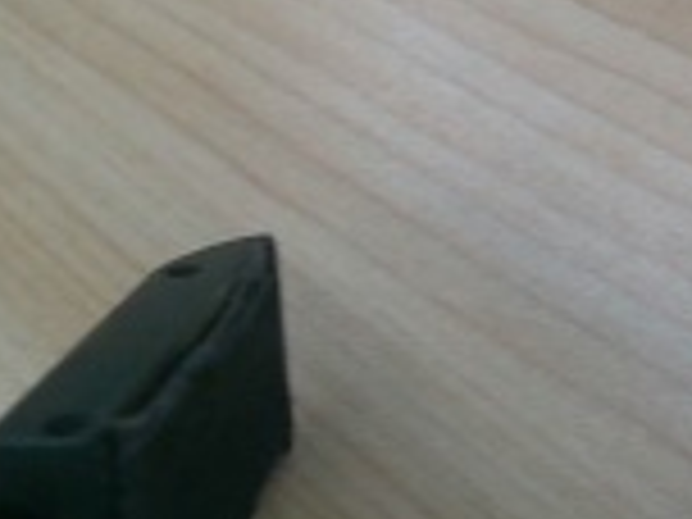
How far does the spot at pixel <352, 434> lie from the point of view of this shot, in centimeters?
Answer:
Around 10.9 centimeters.
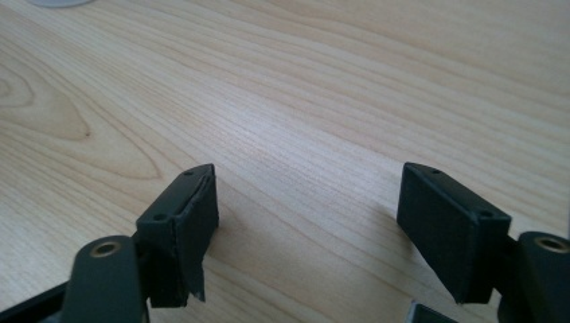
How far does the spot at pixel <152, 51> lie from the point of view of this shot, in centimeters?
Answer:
Around 15.4 centimeters.
